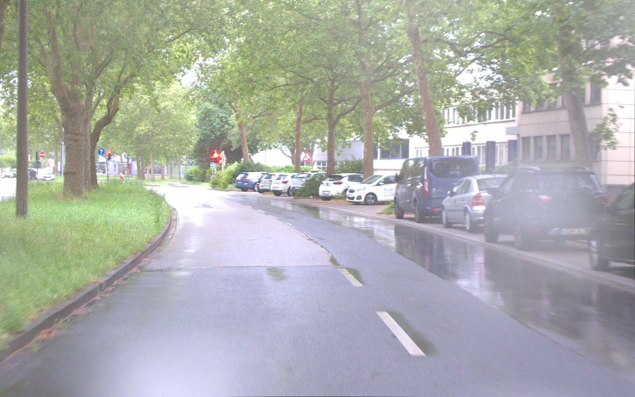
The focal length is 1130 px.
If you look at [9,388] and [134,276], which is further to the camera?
[134,276]

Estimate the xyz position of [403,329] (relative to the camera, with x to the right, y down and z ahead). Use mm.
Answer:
(876, 1335, 11267)

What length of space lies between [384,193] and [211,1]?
12.0 m

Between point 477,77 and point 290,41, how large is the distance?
1009 centimetres

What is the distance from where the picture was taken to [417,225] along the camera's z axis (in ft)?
109

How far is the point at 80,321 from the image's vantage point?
38.2 feet

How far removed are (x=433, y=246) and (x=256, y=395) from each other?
1017 inches

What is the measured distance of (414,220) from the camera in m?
36.0

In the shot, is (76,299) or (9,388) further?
(76,299)

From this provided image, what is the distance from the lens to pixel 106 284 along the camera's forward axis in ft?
49.7

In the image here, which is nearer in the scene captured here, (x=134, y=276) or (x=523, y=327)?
(x=523, y=327)

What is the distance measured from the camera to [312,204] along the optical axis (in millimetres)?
62678

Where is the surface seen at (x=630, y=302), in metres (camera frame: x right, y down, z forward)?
(4.07, 1.39, 14.65)

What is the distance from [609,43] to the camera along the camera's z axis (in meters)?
28.4

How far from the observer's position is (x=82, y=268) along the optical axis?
53.1 feet

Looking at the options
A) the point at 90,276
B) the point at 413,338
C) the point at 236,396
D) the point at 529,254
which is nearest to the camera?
the point at 236,396

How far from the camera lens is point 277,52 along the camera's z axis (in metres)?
57.5

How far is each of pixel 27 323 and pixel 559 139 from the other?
181 feet

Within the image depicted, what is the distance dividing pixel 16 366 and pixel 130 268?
8.38 m

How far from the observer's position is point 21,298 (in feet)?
38.4

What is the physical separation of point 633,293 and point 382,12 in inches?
1482

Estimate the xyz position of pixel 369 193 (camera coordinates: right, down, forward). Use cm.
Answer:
(251, -5, 5233)

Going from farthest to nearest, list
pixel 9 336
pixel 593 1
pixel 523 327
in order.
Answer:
pixel 593 1 → pixel 523 327 → pixel 9 336
